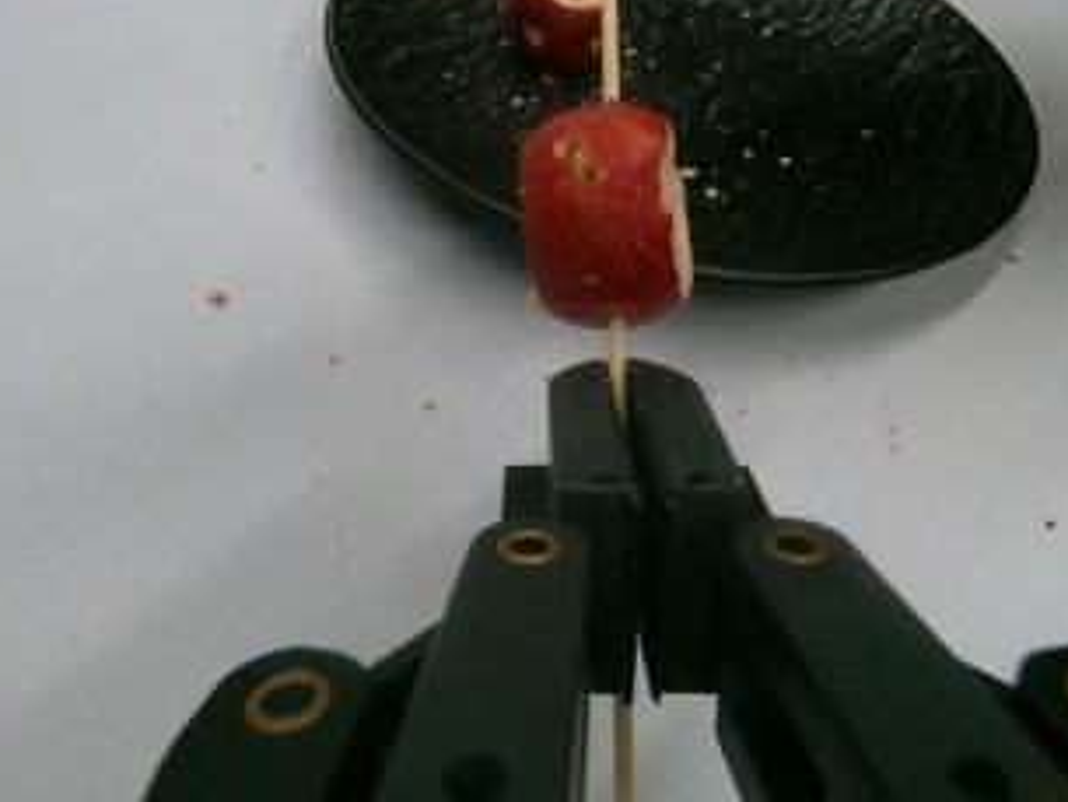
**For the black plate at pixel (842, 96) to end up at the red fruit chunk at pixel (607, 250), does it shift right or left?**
left

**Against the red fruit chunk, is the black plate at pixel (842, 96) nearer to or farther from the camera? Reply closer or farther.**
farther

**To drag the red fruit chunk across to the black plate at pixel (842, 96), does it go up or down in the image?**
up

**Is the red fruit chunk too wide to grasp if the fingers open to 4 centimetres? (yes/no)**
no

